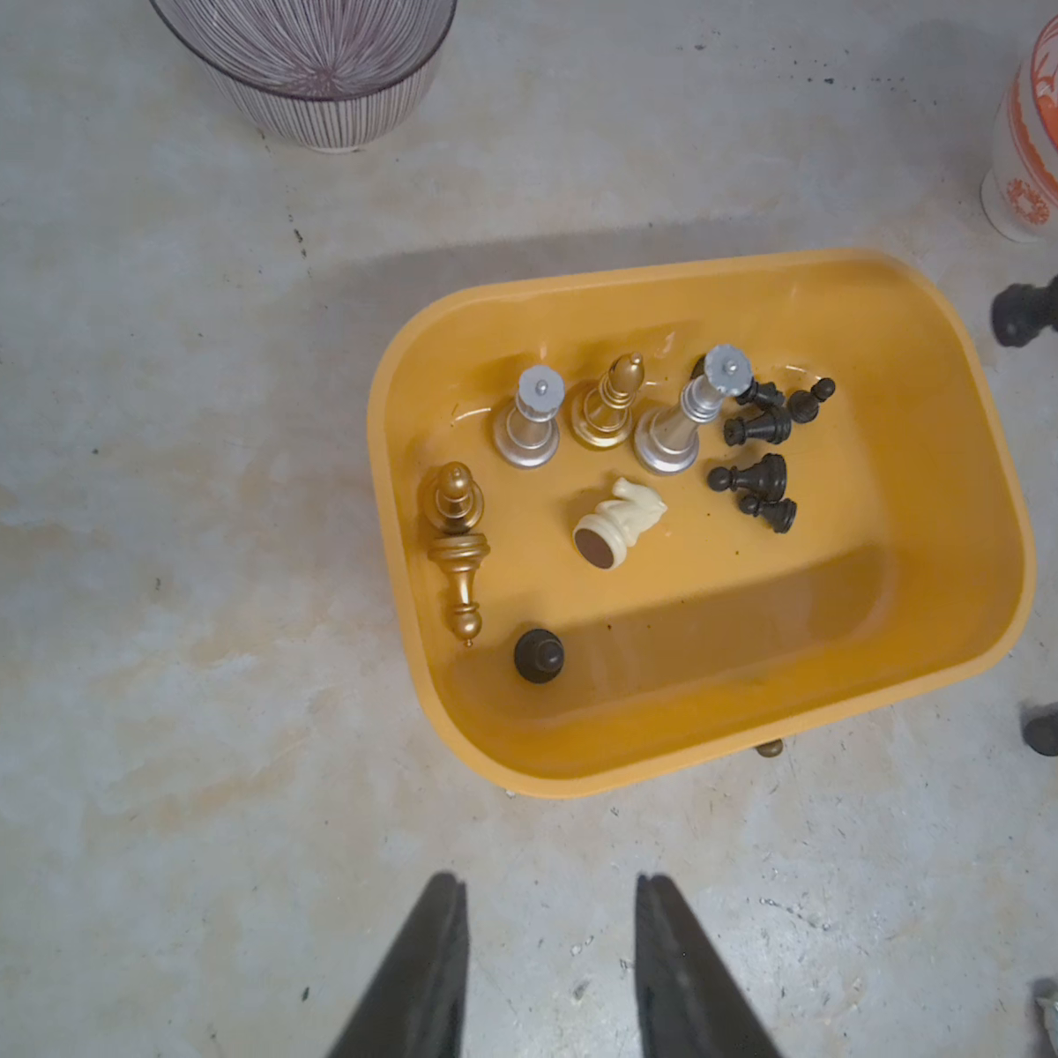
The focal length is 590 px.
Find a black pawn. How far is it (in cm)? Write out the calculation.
Pixel: (757, 479)
Edges: (707, 477), (786, 477)
Size in pixels = 786 - 707 = 79 px
Physical size ~ 3.4 cm
Distance = focal length * physical size / size in pixels = 590 * 3.4 / 79 = 25.4 cm
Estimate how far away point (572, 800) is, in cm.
24.5
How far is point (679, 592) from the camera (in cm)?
26.5
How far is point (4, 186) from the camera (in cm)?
24.3
